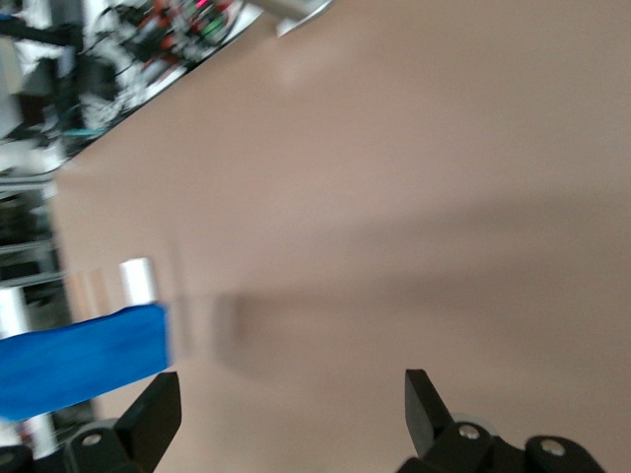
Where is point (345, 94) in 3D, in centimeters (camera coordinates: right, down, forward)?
(3.4, -17.7, 46.7)

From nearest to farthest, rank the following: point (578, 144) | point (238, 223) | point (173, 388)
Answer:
point (173, 388), point (578, 144), point (238, 223)

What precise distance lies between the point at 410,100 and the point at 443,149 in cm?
6.6

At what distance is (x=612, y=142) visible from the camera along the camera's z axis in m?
0.308

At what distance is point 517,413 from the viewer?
0.388m

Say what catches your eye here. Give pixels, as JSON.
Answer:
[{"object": "towel", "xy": [79, 360]}]

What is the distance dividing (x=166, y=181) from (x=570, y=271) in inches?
26.67

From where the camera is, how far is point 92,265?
3.459 ft

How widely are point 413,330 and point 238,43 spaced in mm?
480

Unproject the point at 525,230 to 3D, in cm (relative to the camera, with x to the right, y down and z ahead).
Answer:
(19.8, -0.8, 36.0)

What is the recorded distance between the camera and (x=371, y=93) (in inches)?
17.51

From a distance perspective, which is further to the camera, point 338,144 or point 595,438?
point 338,144

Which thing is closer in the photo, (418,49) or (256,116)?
(418,49)

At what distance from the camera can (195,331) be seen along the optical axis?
30.09 inches

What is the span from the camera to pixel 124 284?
90.3 centimetres

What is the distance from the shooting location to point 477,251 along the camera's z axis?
0.394 meters

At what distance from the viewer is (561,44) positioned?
0.321 m

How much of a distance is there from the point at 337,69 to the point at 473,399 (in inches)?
16.42
